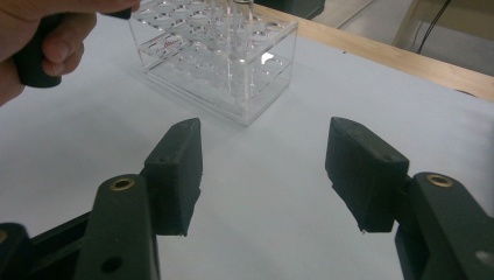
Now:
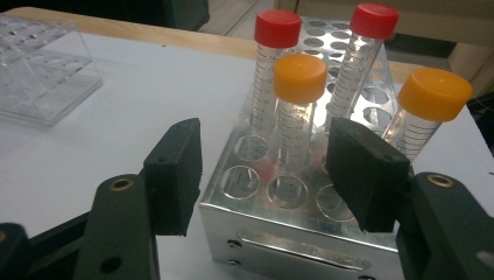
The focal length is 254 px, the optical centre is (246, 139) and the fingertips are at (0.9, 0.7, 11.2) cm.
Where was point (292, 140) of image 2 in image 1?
out of view
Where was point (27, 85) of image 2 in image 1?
[248, 86]
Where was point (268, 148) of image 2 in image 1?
out of view
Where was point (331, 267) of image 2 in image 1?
out of view
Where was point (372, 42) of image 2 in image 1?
out of view
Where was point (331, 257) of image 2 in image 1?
out of view
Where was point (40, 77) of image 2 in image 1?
[255, 77]
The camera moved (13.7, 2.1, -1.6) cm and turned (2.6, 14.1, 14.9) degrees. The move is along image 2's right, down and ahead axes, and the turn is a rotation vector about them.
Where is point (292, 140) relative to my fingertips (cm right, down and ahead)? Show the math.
Same point in image 1: out of view, so can't triangulate
Estimated depth: about 11.8 cm
Right of the camera = (x - centre x) * depth / focal length = (292 - 246) * 11.8 / 254 = 2.1 cm
Down from the camera = (y - centre y) * depth / focal length = (140 - 139) * 11.8 / 254 = 0.0 cm
Offset = (right, down, depth) - fingertips = (2.1, 0.0, 11.8) - (0.9, 0.7, 11.2) = (1.2, -0.7, 0.6) cm
Between the fingers? maybe
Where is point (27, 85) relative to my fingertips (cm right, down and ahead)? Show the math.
Same point in image 1: (248, 86)
Lens distortion: small
Corrected for the turn = (248, 86) rotated by (-2.6, -14.1, -14.9) degrees = (172, 106)
Disparity in x = 172 - 27 = 145 px
Pixels from centre = 172 - 246 = -74 px
Depth = (focal length * move right - pixels from centre * move ahead) / disparity = (254 * 13.7 - (-74) * (-1.6)) / 145 = (3479.8 - 118.4) / 145 = 3361.4 / 145 = 23.2 cm
Right of the camera: about -20.2 cm
Down from the camera: about -5.0 cm
Offset = (right, down, depth) - fingertips = (-20.2, -5.0, 23.2) - (0.9, 0.7, 11.2) = (-21.1, -5.7, 12.0) cm
Between the fingers? no
